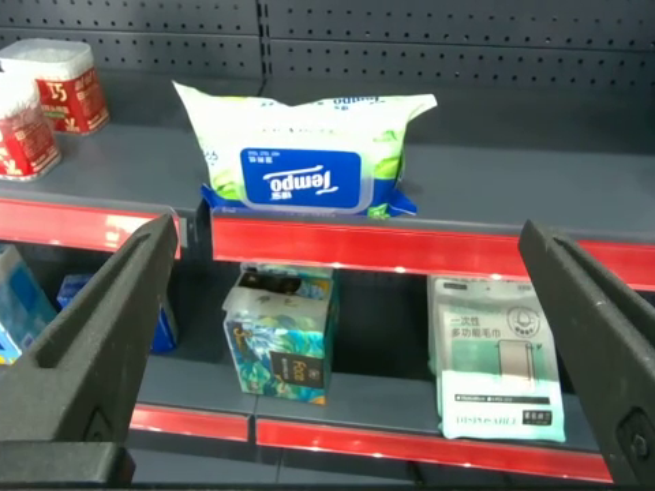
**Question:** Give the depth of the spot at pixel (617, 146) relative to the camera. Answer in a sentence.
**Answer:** It's roughly 507 millimetres from the lens.

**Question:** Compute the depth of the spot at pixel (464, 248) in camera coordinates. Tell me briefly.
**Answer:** Approximately 392 millimetres.

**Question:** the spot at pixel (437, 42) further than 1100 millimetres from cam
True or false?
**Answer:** False.

